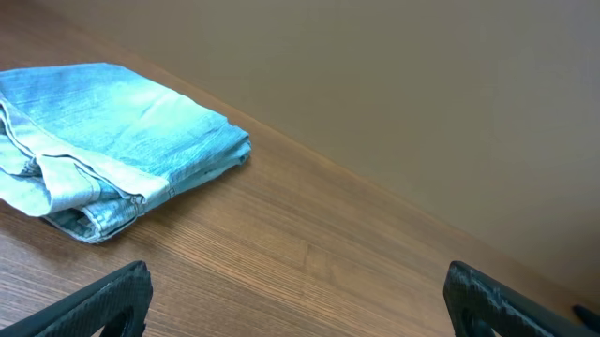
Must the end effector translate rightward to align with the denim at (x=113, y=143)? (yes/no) no
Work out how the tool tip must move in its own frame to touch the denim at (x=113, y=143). 198 mm to the left, 45 mm down, 229 mm forward
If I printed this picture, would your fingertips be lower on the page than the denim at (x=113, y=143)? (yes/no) yes
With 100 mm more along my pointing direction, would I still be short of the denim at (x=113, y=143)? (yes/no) yes
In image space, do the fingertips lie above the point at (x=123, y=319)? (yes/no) yes
